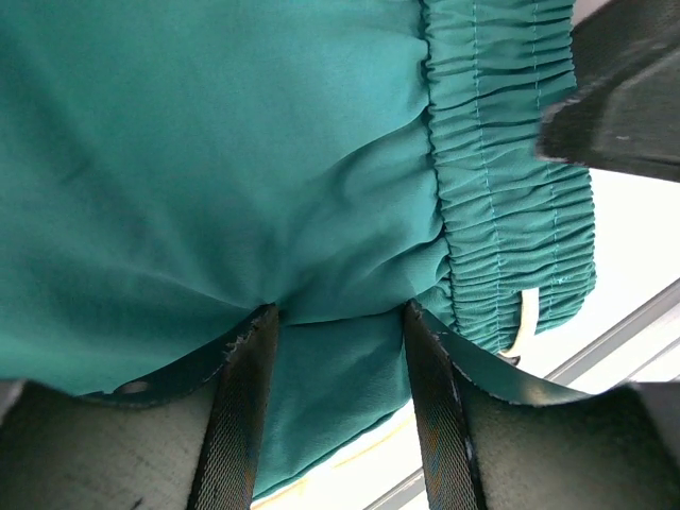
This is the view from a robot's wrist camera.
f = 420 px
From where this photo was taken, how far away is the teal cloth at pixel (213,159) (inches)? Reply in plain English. The distance from the camera to the teal cloth at pixel (213,159) is 4.2in.
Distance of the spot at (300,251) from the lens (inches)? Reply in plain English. Along the camera's viewing axis, the spot at (300,251) is 4.9in out.
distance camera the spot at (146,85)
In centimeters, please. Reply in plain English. From the viewpoint of this photo, the spot at (146,85) is 9.5cm away.
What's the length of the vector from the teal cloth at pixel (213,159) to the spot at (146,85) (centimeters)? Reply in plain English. The Euclidean distance from the teal cloth at pixel (213,159) to the spot at (146,85) measures 2.1cm.
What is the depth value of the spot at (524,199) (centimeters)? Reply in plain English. The spot at (524,199) has a depth from the camera of 12.8cm.
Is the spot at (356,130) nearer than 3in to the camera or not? no
